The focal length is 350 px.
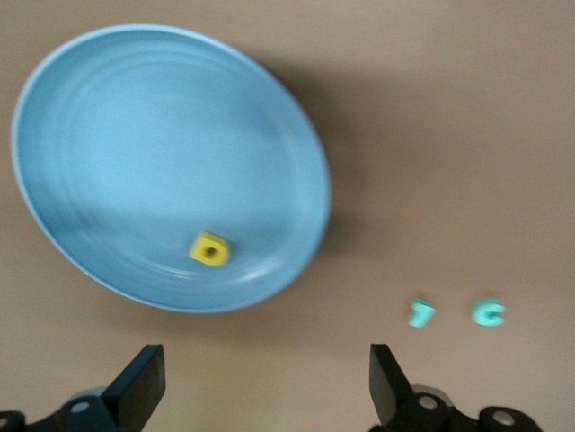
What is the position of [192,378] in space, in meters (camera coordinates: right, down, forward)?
(-0.100, 0.162, 0.355)

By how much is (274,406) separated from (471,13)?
383 millimetres

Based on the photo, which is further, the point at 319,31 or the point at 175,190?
the point at 175,190

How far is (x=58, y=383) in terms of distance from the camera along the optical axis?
14.45 inches

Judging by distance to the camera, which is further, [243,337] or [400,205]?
[243,337]

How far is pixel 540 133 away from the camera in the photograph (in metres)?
0.221

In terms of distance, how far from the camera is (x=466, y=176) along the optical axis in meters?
0.238

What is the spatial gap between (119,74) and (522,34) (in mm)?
233

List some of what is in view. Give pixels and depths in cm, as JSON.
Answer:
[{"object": "blue plate", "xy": [109, 136], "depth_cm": 22.6}]

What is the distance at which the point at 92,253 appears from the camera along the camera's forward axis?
0.846 ft

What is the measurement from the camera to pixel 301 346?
32.5cm

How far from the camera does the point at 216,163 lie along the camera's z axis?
23.4 centimetres

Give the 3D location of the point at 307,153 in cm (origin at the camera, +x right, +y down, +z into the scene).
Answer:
(1.1, -4.1, 21.6)

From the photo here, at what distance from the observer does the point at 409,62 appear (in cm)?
20.3

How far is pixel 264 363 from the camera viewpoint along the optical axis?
339mm

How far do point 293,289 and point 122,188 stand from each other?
152 millimetres

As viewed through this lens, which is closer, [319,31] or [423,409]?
[423,409]

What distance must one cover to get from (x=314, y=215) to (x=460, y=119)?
0.362 feet
